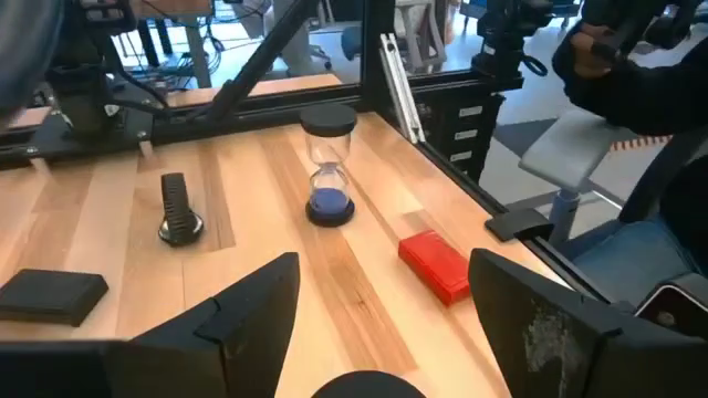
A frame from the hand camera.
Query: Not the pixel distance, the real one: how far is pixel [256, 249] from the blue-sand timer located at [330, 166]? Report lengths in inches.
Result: 3.7
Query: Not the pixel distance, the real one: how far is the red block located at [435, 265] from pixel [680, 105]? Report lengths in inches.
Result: 19.0
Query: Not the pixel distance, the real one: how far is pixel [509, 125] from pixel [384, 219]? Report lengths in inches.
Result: 89.7
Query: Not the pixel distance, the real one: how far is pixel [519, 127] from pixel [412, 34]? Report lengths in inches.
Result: 35.9
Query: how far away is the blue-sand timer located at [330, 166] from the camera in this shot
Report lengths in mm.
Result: 305
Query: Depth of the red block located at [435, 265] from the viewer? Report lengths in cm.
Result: 26.9
